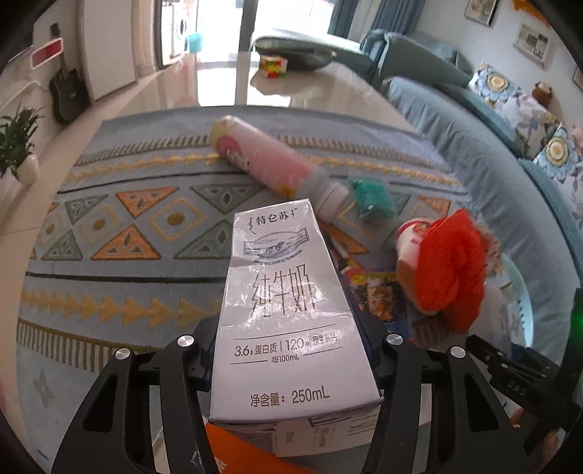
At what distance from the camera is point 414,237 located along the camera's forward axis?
169 mm

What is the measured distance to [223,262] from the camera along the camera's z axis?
186 mm

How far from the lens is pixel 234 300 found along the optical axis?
95 millimetres

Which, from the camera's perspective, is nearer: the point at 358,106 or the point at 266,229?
the point at 266,229

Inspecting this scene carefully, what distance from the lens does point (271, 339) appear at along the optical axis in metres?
0.07

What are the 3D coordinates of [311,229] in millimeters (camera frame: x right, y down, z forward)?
(11, -7, 127)

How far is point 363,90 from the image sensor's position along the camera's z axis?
541mm

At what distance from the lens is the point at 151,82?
0.41 m

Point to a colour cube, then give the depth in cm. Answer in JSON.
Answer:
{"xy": [273, 65], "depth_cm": 44.1}

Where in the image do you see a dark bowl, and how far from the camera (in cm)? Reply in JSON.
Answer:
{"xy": [302, 54], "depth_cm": 45.9}

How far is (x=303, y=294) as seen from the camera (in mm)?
93

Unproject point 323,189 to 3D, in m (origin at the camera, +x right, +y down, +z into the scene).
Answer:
(0.029, -0.047, 0.198)

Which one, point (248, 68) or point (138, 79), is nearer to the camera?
point (248, 68)

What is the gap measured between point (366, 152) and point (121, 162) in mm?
370

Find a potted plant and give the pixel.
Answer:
(18,149)

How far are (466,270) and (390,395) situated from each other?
14.6 centimetres

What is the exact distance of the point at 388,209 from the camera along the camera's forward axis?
0.22 m

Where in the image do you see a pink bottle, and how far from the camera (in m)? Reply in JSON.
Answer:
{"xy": [265, 164], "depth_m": 0.212}

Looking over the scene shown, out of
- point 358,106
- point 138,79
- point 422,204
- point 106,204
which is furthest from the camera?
point 138,79

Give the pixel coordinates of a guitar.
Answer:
(67, 95)

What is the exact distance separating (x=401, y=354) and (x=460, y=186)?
43.3 centimetres

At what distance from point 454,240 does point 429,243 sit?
0.03 metres
